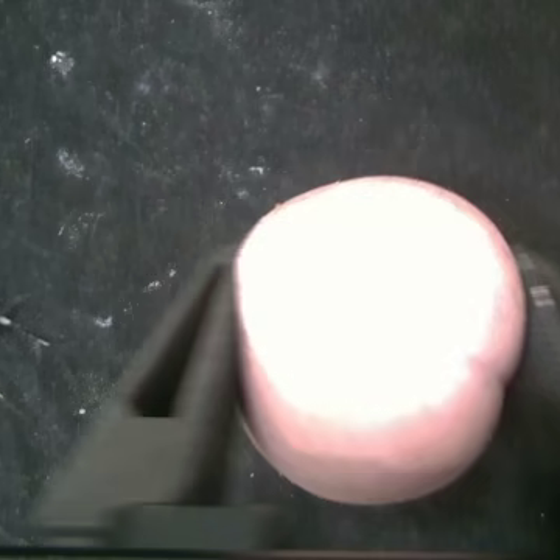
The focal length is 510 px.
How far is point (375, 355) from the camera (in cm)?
9.0
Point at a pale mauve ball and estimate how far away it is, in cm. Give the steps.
Location: (378, 282)
Edges: (372, 177), (393, 501)
Span in the image = √((393 - 372)² + (501 - 177)²) = 325 px
True span ≈ 6.5 cm
Distance = focal length · true span / span in the image = 510 · 6.5 / 325 = 10.2 cm
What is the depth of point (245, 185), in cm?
14.0
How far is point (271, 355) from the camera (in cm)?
9.4
